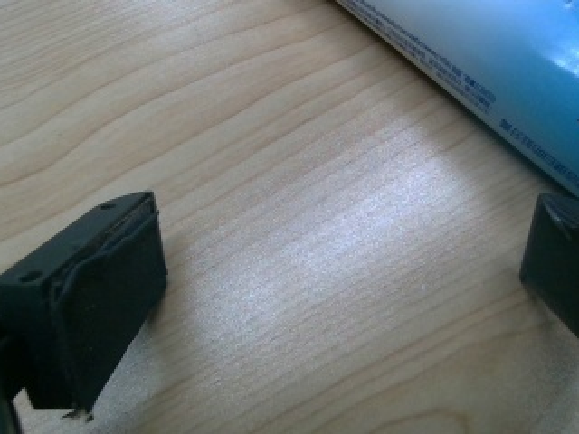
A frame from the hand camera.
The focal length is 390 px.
What's the depth of the spot at pixel (545,404) in this frame? No need to be exact. Its depth is about 9 cm.
Which one is closer up, the tube at (567,100) or the spot at pixel (174,250)? the tube at (567,100)
Camera distance of the spot at pixel (335,411)? No need to be exact. I'd estimate 9 cm.
If I'm looking through this camera, how far away is the spot at pixel (444,232)? No need to be exact. 10 cm, roughly.
Under 6.9 cm from the camera, the spot at pixel (509,228)? no
closer to camera: the spot at pixel (114,223) or the spot at pixel (256,241)? I'd say the spot at pixel (114,223).
Please compute the straight-line distance between the tube at (567,100) and the spot at pixel (335,411). No need to be exact. Around 9 cm.
